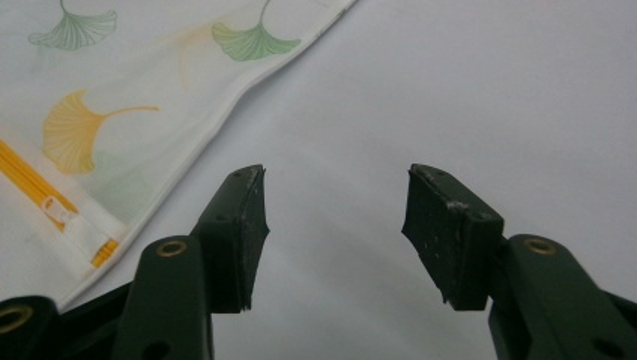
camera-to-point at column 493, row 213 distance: 73 mm
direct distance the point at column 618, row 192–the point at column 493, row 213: 126 mm
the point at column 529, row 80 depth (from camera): 183 mm
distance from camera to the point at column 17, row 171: 175 mm
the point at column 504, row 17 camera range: 208 mm
